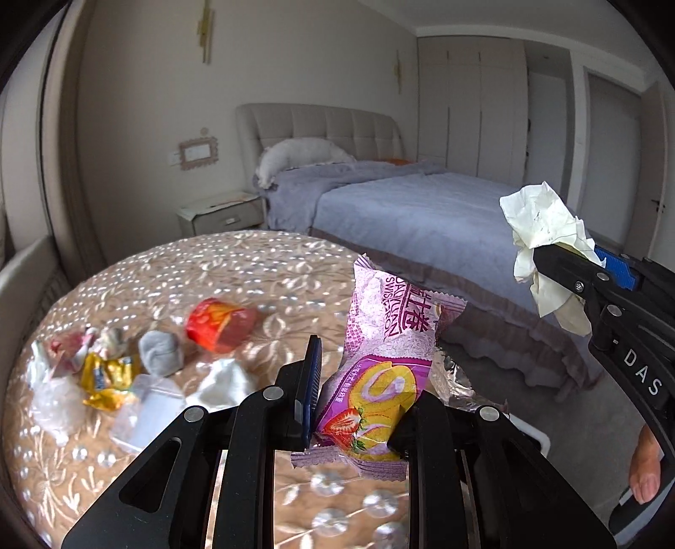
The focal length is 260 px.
Which is closer: the spot at pixel x=167, y=235, the spot at pixel x=324, y=444?
=> The spot at pixel x=324, y=444
How far is the spot at pixel x=184, y=117 from me, looking through this camera? Give it in inches. Roughly is fine.
=> 46 in
Less than 180 in from the camera: is that where the spot at pixel x=383, y=124 is?
=> Yes
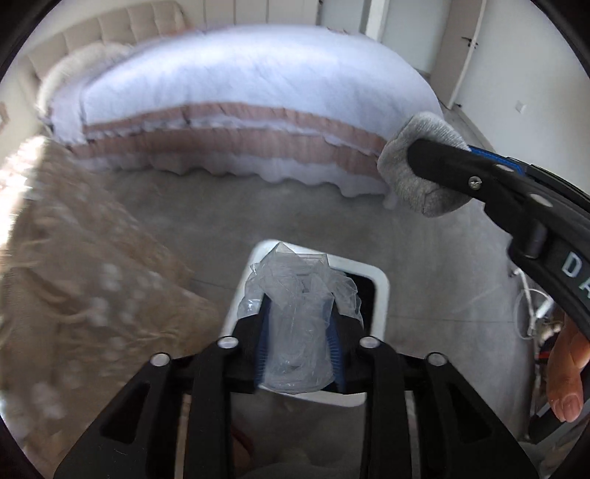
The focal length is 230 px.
Which is closer: the spot at pixel x=120, y=185, the spot at pixel x=196, y=309?
=> The spot at pixel x=196, y=309
How far is the spot at pixel x=461, y=150 from me, looking through this camera? Give it in inches. Roughly is fine.
=> 3 in
Less than 3 in from the camera: is that where the spot at pixel x=119, y=330 is?
=> No
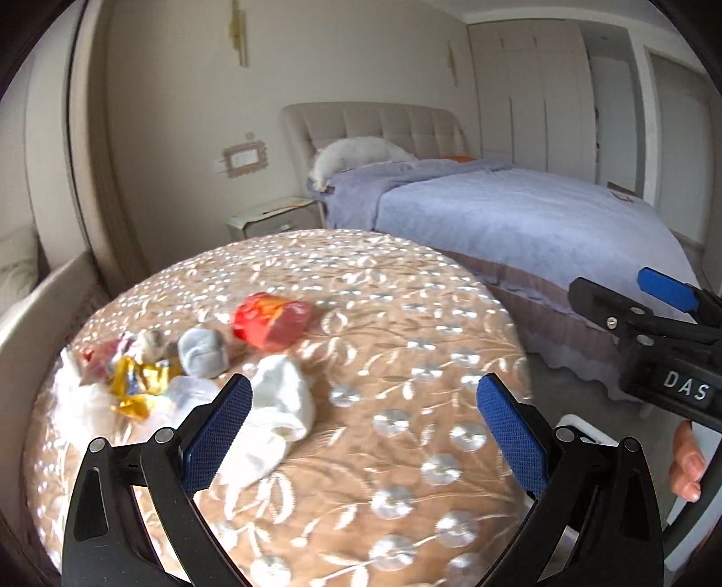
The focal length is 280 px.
Which is closer: the spot at pixel x=280, y=433, the spot at pixel x=308, y=170?
=> The spot at pixel x=280, y=433
How far is the spot at pixel x=557, y=182 from me, looking through this camera? Give it in inches. Roughly is fine.
=> 54 in
Less than 46 in from the camera: is that where the spot at pixel x=424, y=116 is?
=> No
